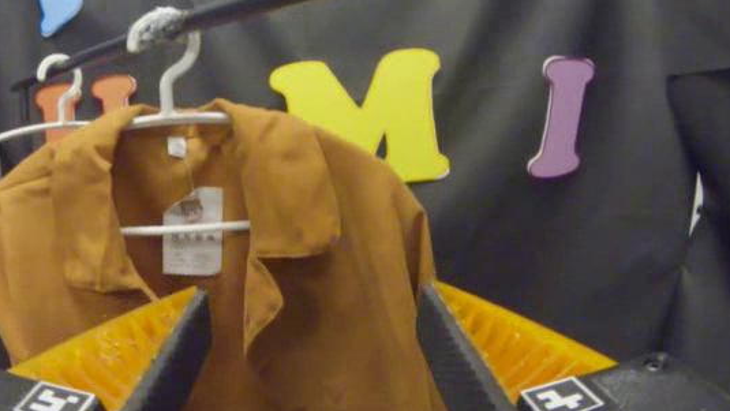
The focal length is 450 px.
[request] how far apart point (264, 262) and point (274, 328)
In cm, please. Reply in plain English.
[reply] The distance of point (264, 262) from point (274, 328) is about 6.8 centimetres.
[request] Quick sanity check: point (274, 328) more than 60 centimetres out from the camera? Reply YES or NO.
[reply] NO
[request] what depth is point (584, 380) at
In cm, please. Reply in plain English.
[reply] Point (584, 380) sits 8.4 centimetres from the camera.
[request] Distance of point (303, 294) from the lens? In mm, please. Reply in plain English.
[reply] Point (303, 294) has a depth from the camera of 336 millimetres.
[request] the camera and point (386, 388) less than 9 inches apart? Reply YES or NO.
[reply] NO
